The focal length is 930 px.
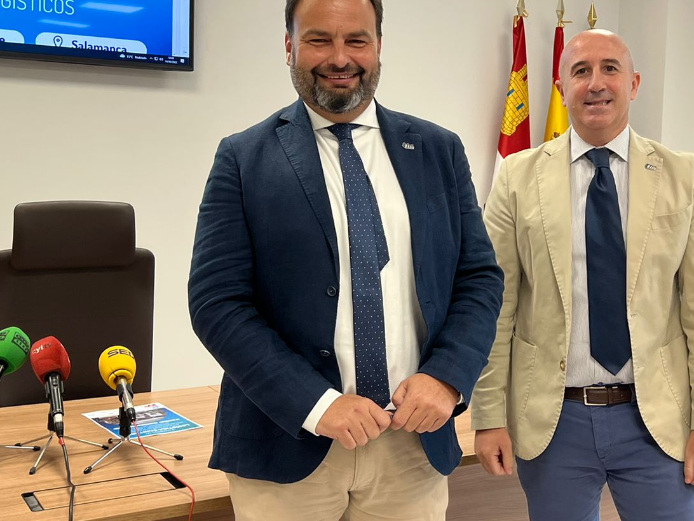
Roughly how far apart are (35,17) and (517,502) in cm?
263

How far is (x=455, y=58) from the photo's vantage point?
4786 mm

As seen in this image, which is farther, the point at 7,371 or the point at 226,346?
the point at 7,371

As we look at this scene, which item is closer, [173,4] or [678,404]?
[678,404]

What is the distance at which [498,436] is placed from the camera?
6.73ft

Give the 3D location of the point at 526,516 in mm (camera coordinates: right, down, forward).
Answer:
(490, 694, 2536)

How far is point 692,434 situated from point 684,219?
0.46 metres

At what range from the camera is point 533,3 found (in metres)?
4.98

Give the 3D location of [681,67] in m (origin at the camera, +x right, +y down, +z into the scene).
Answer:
(1.86, -1.07, 4.99)

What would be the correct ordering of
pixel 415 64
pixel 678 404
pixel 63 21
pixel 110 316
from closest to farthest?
pixel 678 404 < pixel 110 316 < pixel 63 21 < pixel 415 64

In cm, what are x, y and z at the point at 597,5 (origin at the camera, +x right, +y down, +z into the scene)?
(144, -147, 520)

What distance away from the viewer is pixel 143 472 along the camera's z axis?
6.81 feet

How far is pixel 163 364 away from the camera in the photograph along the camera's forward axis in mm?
4237

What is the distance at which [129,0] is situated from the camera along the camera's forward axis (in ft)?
12.8

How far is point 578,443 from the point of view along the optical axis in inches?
77.9

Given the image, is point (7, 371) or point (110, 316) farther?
point (110, 316)

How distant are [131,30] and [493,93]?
6.40ft

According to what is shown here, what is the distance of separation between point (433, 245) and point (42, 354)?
3.01 feet

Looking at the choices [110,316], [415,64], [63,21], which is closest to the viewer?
[110,316]

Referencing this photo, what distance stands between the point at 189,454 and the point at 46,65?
2.27 m

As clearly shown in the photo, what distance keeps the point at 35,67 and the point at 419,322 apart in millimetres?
2654

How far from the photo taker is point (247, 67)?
430 cm

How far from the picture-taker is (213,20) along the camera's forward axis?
4185 millimetres
